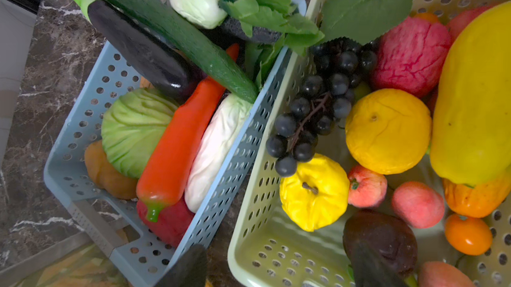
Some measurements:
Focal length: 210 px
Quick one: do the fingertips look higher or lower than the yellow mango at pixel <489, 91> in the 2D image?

In the 2D image, the fingertips appear lower than the yellow mango at pixel <489, 91>.

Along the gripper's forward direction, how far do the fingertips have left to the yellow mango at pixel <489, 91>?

Around 69 millimetres forward.

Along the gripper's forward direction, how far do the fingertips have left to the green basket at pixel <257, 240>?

Around 80 millimetres forward.

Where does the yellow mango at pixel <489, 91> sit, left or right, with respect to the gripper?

Pretty sure it's right.

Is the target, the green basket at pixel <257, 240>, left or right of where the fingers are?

Pretty sure it's left.

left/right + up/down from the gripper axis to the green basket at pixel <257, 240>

It's 22 millimetres left and 95 millimetres down in the gripper's frame.

